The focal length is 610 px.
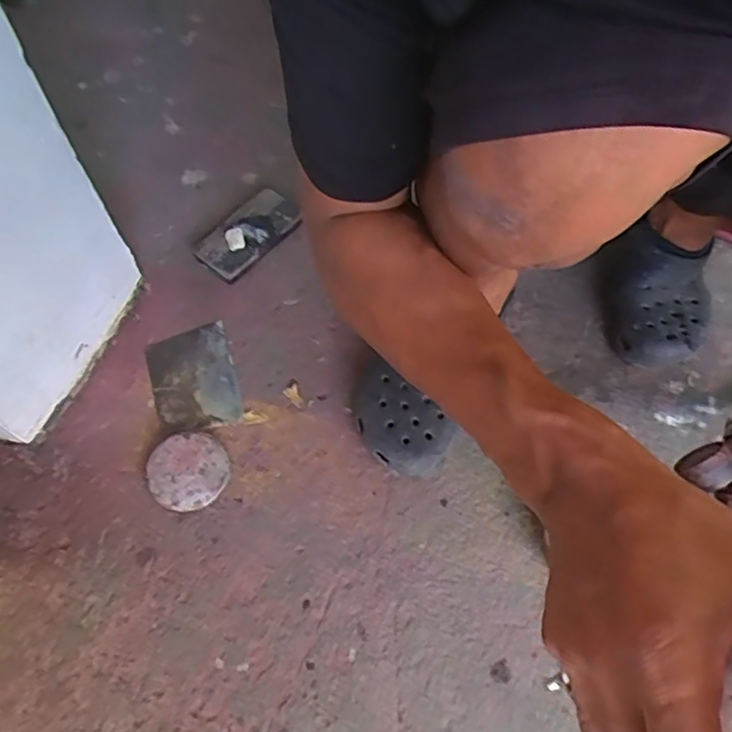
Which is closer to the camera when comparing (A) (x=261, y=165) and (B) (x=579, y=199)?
(B) (x=579, y=199)

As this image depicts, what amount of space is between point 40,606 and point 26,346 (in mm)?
233

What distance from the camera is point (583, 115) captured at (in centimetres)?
20.8

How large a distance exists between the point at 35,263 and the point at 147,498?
0.236m

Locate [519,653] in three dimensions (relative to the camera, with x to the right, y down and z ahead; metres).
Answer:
(0.135, 0.254, 0.538)

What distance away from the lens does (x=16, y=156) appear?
1.563 ft

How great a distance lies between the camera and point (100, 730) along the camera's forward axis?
19.87 inches

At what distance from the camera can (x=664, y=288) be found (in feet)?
2.168

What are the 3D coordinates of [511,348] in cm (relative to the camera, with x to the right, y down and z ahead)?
(7.6, -0.9, 31.8)

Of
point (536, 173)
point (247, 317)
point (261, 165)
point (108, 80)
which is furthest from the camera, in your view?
point (108, 80)

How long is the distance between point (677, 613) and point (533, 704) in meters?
0.359

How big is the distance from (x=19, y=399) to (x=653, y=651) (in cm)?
53.6

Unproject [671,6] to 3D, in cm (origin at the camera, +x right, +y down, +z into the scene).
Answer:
(9.2, -10.9, 18.5)

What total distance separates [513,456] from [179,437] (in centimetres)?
39.8

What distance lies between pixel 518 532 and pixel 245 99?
0.658m

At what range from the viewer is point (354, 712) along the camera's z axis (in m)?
0.516

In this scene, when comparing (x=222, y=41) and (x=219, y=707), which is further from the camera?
(x=222, y=41)

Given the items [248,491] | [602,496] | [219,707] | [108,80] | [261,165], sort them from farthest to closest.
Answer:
1. [108,80]
2. [261,165]
3. [248,491]
4. [219,707]
5. [602,496]

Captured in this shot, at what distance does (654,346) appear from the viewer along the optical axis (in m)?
0.649

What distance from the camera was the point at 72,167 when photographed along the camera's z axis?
52.3 cm

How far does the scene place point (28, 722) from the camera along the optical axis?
506mm

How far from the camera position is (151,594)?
551mm

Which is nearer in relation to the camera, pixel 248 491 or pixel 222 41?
pixel 248 491
